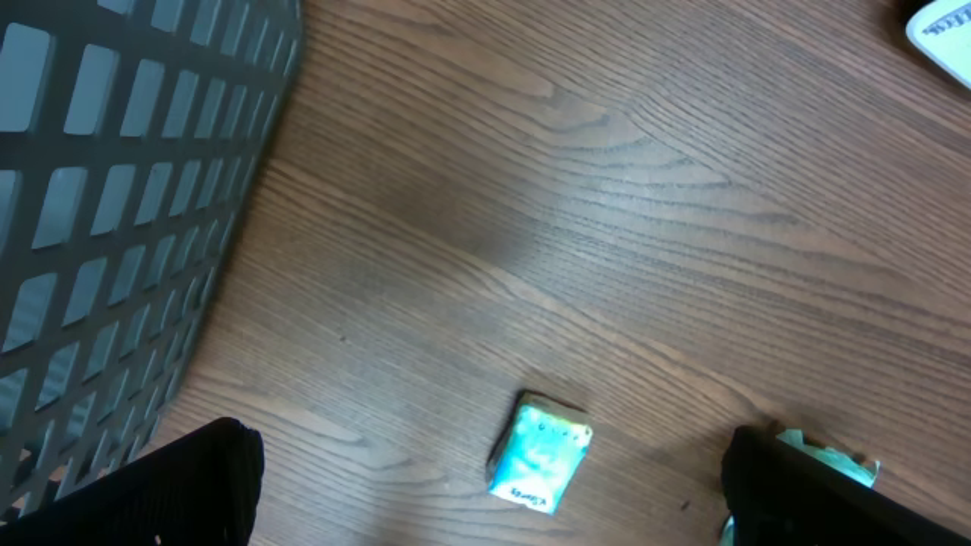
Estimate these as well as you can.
Find the depth of the small teal packet seen at 540,452. Tell me briefly.
Answer:
It's about 33.8 centimeters away.
Estimate the physical length of the small teal packet seen at 540,452 from the picture. Tell me briefly.
Answer:
Approximately 7.7 centimeters.
What's the small teal packet seen at 540,452's width? Tell me briefly.
Answer:
Probably around 5.5 centimeters.
